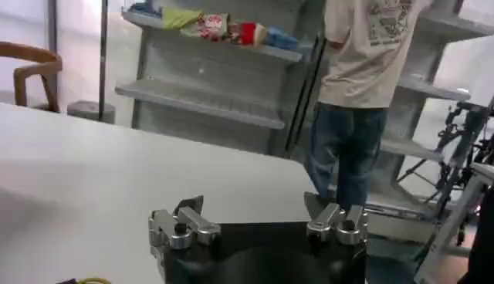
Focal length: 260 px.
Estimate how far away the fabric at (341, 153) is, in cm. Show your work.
Physical size ≈ 33.2 cm
Opposite edges: (309, 147), (375, 161)
Size in the image = sqrt((375 - 309)^2 + (161 - 147)^2) = 67 px
Depth = focal length * physical size / size in the image = 260 * 33.2 / 67 = 128.8 cm
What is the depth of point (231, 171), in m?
0.562
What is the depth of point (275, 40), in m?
1.272
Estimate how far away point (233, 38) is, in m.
1.204
